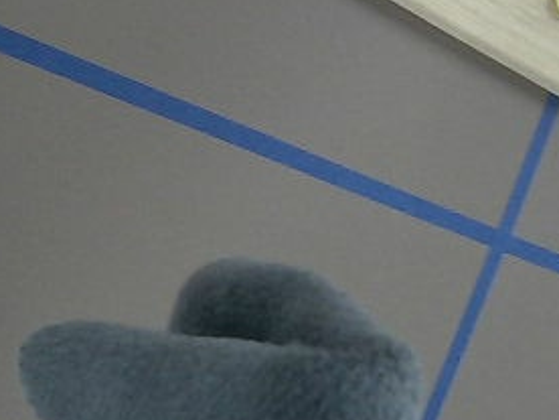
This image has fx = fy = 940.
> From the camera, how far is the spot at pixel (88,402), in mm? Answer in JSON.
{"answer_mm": 173}
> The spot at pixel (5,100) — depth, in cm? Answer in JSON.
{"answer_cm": 38.2}
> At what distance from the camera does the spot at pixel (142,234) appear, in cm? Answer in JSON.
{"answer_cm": 41.7}
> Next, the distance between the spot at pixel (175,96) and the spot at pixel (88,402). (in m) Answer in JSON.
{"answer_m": 0.254}
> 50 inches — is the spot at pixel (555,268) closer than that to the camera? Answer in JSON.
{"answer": true}
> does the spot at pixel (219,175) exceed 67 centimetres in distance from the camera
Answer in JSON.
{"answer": false}
